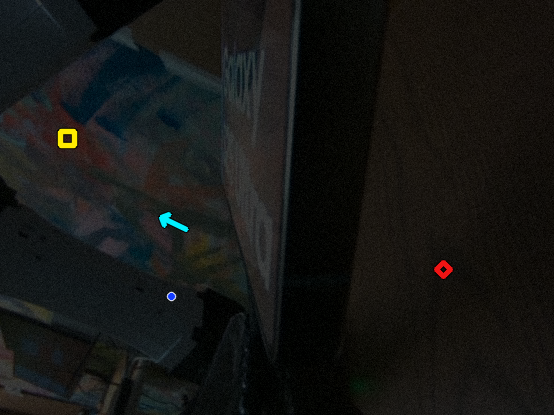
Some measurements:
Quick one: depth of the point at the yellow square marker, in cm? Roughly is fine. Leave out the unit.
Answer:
93
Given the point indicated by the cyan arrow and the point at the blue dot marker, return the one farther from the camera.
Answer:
point indicated by the cyan arrow
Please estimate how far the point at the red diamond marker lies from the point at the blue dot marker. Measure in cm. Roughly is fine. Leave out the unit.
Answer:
24
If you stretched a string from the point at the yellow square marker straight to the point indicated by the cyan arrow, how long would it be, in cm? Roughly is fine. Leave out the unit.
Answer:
34
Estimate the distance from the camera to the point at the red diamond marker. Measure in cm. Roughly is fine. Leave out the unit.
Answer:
33
